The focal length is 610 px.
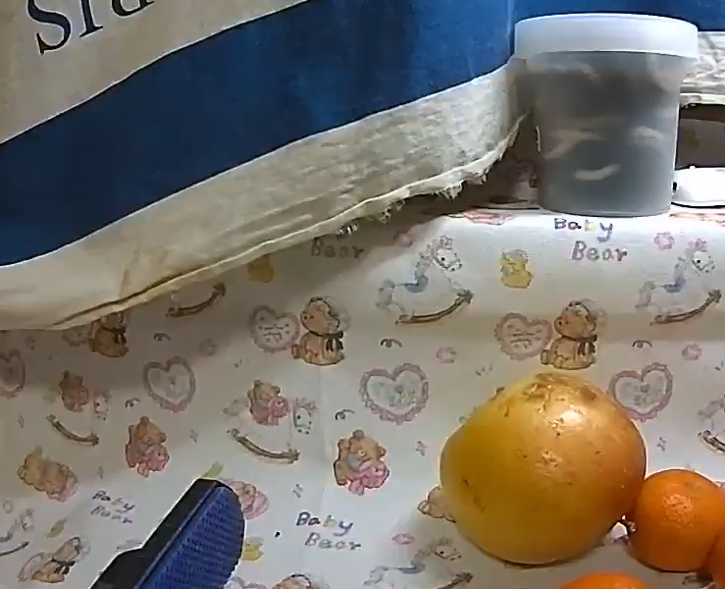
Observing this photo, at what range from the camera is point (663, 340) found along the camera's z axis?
28.6cm

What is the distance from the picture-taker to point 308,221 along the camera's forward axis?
0.902ft

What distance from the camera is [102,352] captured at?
1.122ft

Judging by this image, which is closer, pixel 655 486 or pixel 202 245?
pixel 655 486

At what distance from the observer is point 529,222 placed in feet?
0.959

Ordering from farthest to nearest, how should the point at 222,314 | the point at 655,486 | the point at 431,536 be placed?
the point at 222,314
the point at 431,536
the point at 655,486

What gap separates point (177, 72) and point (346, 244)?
0.400ft

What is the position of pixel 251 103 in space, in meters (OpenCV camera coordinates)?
(-0.054, -0.087, 0.266)

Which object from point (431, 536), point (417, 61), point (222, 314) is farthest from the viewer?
point (222, 314)

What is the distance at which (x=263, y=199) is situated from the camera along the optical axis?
27.1cm

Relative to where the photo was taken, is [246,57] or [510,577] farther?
[246,57]

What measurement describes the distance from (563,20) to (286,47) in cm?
13.6

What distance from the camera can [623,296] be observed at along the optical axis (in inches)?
11.17

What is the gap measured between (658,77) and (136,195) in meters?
0.266

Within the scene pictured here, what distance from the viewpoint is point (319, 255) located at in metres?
0.309

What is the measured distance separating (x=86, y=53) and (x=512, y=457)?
271 millimetres

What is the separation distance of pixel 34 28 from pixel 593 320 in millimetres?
322

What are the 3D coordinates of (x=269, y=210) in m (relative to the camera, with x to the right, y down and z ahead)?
(-0.043, -0.038, 0.272)

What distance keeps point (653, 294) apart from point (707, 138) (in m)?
0.172

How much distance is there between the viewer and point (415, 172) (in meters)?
0.279

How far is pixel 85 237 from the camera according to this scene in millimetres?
275

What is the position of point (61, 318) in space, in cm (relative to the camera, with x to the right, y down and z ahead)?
(-15.2, 1.1, 27.4)
